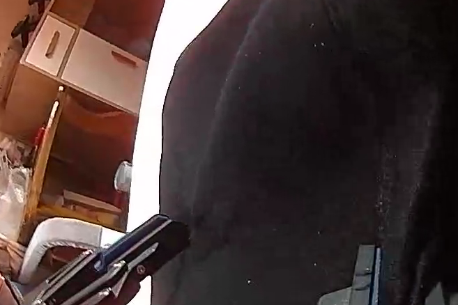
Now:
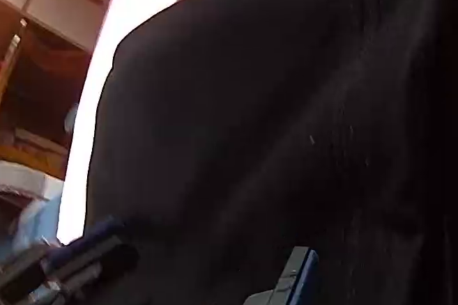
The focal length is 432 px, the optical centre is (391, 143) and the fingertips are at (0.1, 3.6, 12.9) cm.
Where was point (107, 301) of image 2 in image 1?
[167, 275]
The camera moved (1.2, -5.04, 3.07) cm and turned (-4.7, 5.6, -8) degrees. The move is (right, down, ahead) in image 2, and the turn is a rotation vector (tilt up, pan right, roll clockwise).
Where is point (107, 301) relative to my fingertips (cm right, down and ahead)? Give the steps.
Same point in image 1: (167, 275)
Lens distortion: too large to triangulate
Depth by eye ≈ 20.0 cm
Right of the camera ≈ -16.6 cm
Down from the camera ≈ 9.2 cm
Offset = (right, down, depth) - fingertips = (-16.6, 9.2, 20.0) - (0.1, 3.6, 12.9) = (-16.7, 5.6, 7.1) cm
Between the fingers? no
